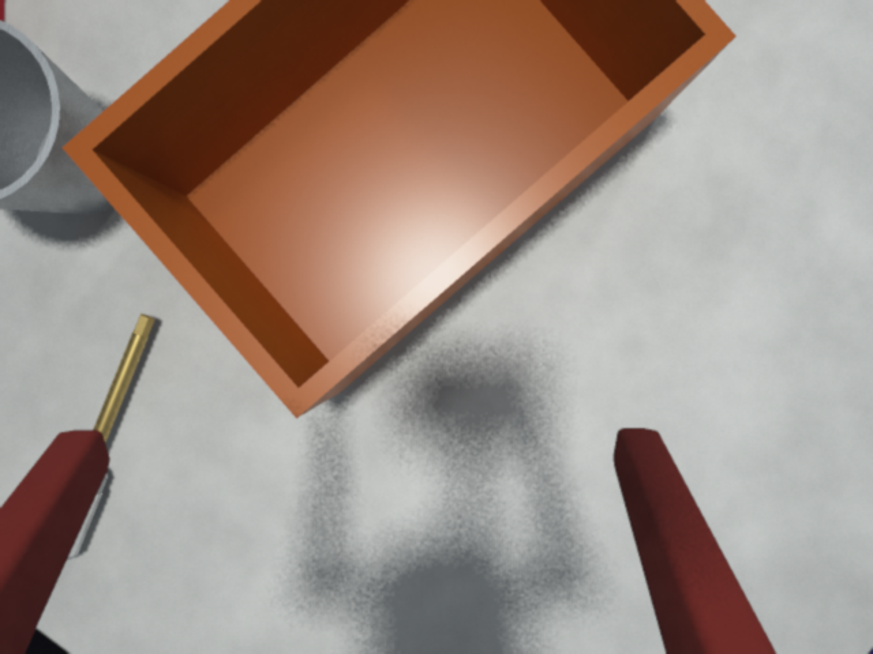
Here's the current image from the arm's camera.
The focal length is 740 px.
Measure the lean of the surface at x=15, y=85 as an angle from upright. 7 deg.
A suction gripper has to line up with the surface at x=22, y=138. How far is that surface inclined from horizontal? 83 deg.
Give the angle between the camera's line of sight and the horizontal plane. 89 deg.
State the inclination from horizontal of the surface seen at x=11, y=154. 83 deg.
